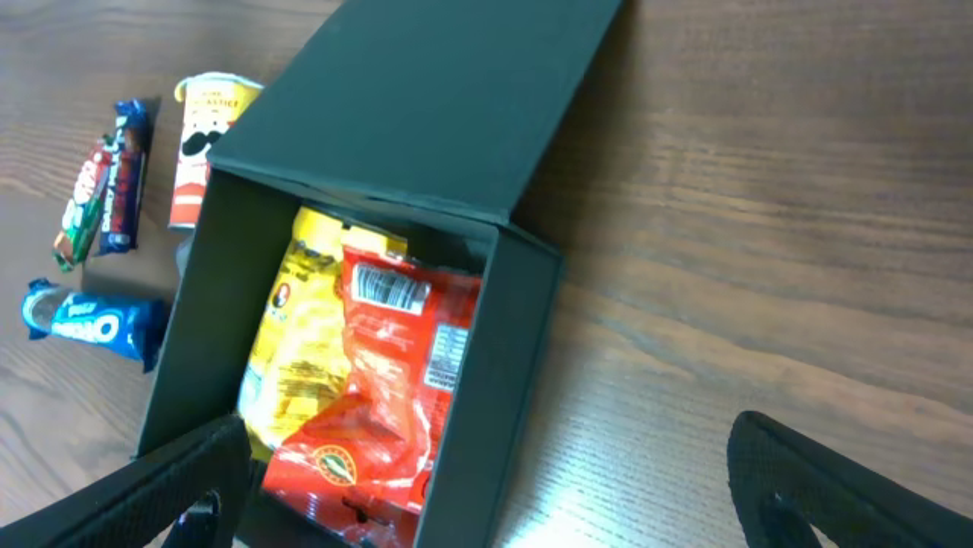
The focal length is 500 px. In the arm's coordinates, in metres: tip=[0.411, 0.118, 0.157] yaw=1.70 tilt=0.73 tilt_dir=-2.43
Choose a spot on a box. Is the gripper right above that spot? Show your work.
Box: at (397, 131)
Going straight down, the gripper lands at: (632, 391)
Error right in the image ≈ -0.096 m
Error up in the image ≈ 0.126 m
Image right, in the arm's axes = (cos(yaw), sin(yaw)) = (cos(1.70), sin(1.70)) = (-0.129, 0.992)
Image up, in the arm's axes = (-sin(yaw), cos(yaw)) = (-0.992, -0.129)
Move = error right × image right + error up × image up = -0.096 × (-0.129, 0.992) + 0.126 × (-0.992, -0.129) = (-0.113, -0.111) m
Target = tip + move = (0.411, 0.118) + (-0.113, -0.111) = (0.298, 0.007) m
Distance to move = √((-0.113)² + (-0.111)²) = 0.158 m
Lined up (within 0.02 m)? 0.158 ≥ 0.02, so no
